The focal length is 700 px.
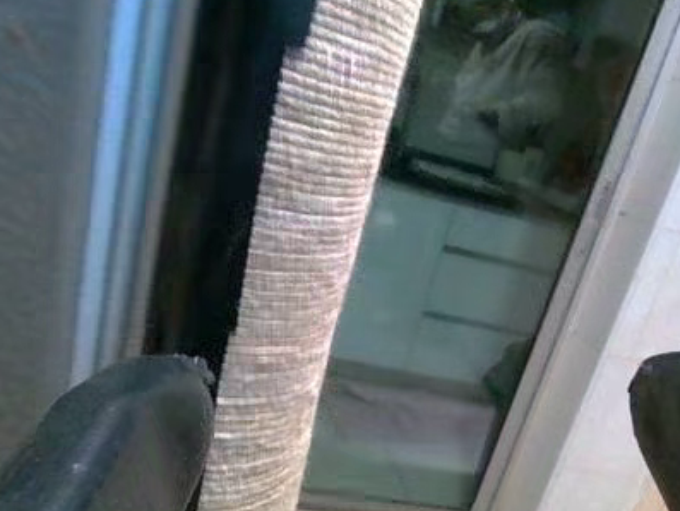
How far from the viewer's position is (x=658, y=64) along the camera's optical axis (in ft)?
3.756

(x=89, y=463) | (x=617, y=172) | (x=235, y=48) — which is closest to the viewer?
(x=89, y=463)

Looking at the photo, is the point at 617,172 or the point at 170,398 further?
the point at 617,172

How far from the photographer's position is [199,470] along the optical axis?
98mm

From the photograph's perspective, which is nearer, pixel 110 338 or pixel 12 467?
pixel 12 467

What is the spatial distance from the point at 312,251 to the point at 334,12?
1.36 inches

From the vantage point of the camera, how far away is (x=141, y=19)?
0.097 metres

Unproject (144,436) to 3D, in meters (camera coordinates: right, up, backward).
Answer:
(-0.022, -0.020, -0.076)

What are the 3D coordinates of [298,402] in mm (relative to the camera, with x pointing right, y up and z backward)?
(-7, -25, -118)

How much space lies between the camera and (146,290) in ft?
0.352

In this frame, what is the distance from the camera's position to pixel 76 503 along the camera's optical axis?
6.3 centimetres

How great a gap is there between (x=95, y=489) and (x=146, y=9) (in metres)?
0.063

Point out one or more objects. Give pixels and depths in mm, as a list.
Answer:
- cloth (316,328): 116 mm

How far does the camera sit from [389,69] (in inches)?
4.21

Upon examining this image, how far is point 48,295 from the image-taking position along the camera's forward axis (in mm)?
110

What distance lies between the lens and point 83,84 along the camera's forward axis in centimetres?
10.0

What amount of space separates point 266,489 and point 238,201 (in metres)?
0.052
